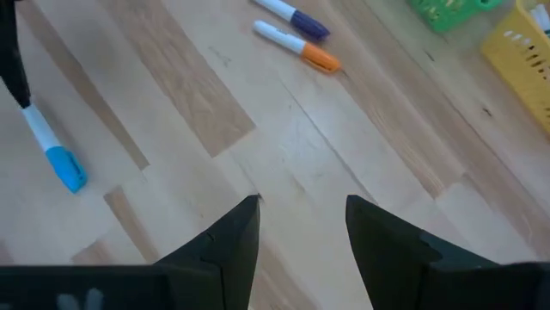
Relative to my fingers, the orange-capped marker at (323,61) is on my right.
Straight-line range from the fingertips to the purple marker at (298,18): 20.6cm.
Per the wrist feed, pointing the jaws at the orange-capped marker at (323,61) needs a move up.
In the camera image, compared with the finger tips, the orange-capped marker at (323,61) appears higher.
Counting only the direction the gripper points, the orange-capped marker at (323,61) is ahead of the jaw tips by 16.9cm.
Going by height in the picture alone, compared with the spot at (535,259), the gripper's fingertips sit higher.
